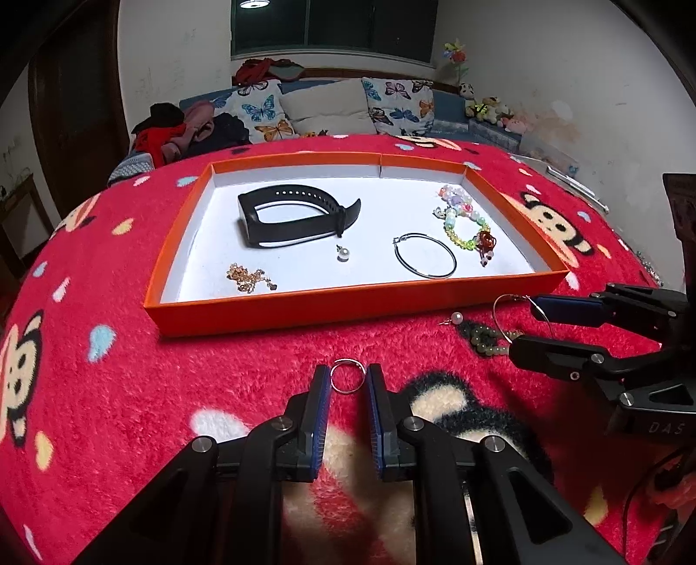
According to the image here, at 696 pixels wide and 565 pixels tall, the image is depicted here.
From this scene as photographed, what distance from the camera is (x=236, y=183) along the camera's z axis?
0.800ft

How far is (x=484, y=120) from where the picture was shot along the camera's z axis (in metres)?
1.63

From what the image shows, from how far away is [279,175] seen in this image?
0.825ft

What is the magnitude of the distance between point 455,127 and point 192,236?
2.38m

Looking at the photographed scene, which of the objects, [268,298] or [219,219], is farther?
[219,219]

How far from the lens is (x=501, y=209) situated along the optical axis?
240mm

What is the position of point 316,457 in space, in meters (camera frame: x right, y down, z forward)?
(-0.010, 0.046, 0.070)

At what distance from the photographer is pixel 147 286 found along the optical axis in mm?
160

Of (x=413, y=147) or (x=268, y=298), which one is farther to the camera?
(x=413, y=147)

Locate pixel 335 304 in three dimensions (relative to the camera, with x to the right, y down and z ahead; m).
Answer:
(-0.007, 0.001, 0.136)

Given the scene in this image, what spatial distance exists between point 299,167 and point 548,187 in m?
0.46

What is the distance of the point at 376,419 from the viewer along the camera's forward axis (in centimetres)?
8.3

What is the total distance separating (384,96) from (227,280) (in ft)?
6.23

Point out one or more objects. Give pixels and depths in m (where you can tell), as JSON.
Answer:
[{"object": "pearl stud", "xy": [343, 256], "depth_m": 0.184}, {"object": "orange tray", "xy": [348, 308], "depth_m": 0.142}, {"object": "small silver ring", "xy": [346, 360]}, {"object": "colourful bead bracelet", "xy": [463, 217]}, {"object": "black watch band", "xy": [296, 217]}, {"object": "gold chain", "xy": [247, 276]}]

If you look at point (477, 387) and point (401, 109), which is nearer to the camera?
point (477, 387)

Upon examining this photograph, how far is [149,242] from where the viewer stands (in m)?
0.19

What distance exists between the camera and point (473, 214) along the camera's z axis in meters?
0.24

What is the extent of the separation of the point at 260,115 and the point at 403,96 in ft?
3.28
